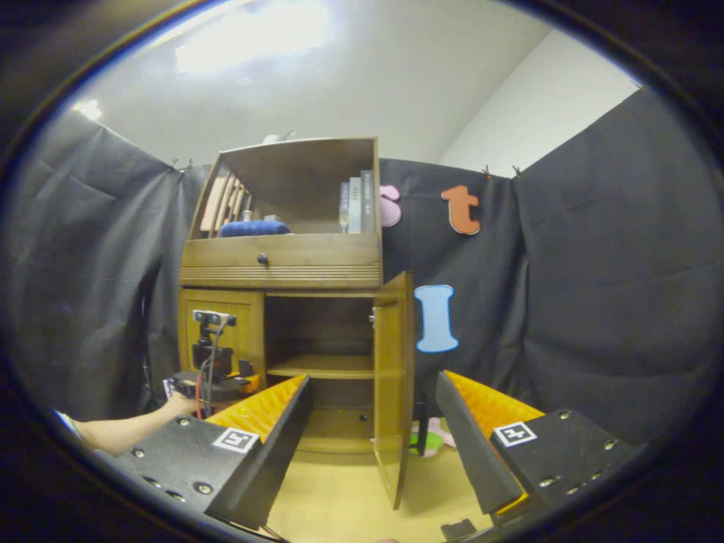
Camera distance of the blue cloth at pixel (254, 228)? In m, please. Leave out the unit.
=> 0.600
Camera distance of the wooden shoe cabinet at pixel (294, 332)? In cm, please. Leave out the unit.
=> 83.8
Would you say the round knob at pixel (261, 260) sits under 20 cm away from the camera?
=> No.
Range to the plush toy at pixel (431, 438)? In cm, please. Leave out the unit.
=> 53.2
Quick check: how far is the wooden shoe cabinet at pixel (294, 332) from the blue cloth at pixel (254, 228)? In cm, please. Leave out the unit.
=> 45.6
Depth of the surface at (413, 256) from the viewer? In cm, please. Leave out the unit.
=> 98.5
